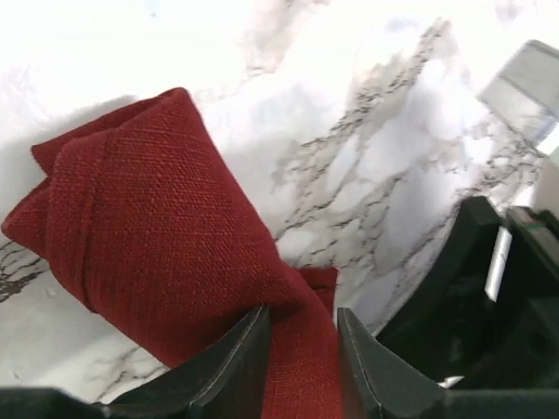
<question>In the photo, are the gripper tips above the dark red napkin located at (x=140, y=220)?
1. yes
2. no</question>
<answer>2</answer>
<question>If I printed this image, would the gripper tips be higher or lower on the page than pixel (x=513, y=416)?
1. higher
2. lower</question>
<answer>1</answer>
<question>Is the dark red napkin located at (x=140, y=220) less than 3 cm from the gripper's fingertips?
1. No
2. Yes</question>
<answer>1</answer>
